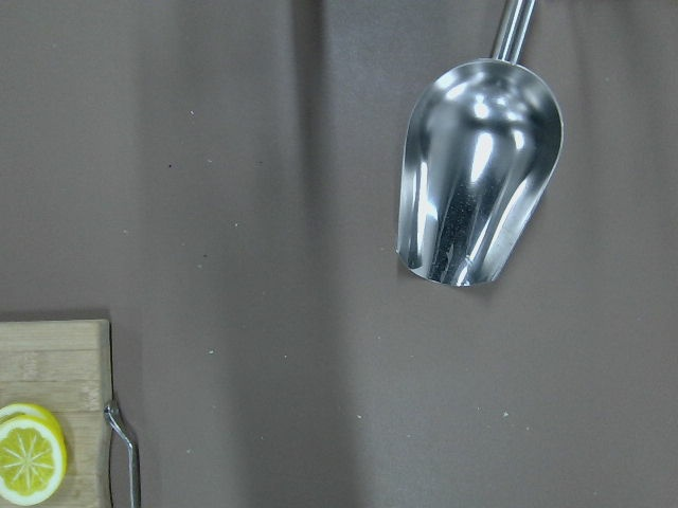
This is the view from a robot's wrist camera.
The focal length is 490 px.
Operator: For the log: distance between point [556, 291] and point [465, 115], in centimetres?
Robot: 13.7cm
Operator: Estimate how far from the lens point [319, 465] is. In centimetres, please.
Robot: 35.0cm
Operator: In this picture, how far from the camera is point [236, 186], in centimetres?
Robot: 36.2cm
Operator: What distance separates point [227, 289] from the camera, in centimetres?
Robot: 36.0cm
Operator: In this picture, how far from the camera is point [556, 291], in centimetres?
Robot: 33.9cm
